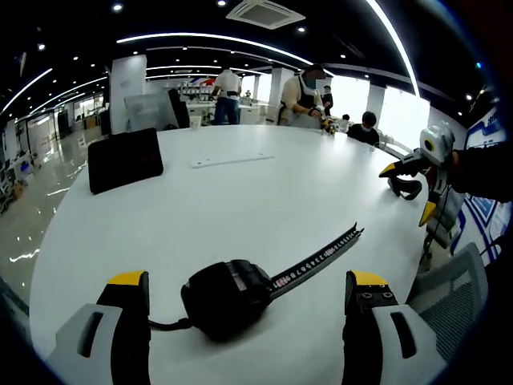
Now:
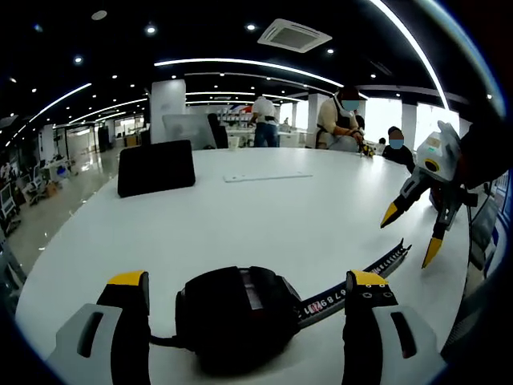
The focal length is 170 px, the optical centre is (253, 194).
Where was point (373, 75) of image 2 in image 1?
[342, 56]
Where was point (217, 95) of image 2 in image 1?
[178, 69]
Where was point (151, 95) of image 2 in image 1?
[112, 73]
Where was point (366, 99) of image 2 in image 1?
[332, 77]
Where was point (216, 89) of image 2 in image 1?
[178, 63]
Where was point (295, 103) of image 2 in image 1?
[258, 76]
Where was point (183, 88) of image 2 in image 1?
[144, 63]
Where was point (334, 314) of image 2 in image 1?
[297, 287]
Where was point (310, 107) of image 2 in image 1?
[273, 81]
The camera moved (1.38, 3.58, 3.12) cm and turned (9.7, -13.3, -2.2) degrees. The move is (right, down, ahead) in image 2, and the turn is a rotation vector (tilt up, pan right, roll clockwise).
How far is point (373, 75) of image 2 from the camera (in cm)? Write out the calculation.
Same point in image 1: (342, 56)
Lens distortion: too large to triangulate
Depth by eye ≈ 285.5 cm
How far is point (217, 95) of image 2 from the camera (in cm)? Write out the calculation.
Same point in image 1: (178, 69)
Lens distortion: too large to triangulate
Depth by eye ≈ 510.6 cm
